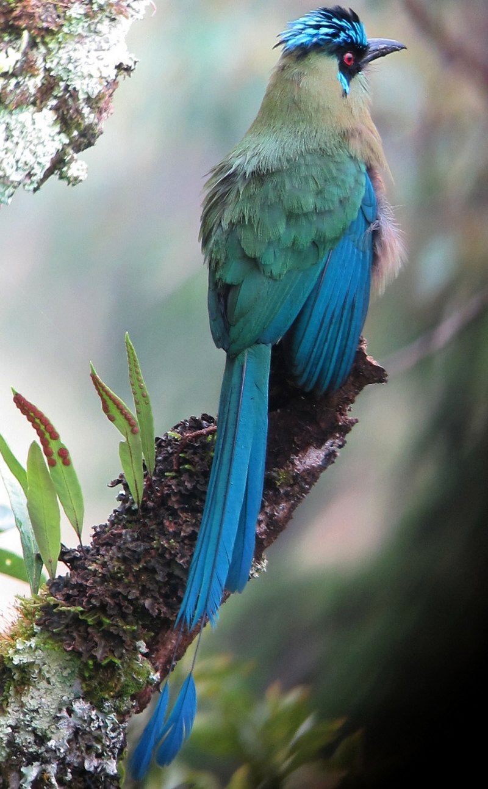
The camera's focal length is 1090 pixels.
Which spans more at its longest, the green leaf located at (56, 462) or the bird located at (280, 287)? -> the bird
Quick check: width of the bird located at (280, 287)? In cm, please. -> approx. 9.3 cm
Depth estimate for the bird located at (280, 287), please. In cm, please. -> approx. 62.7 cm
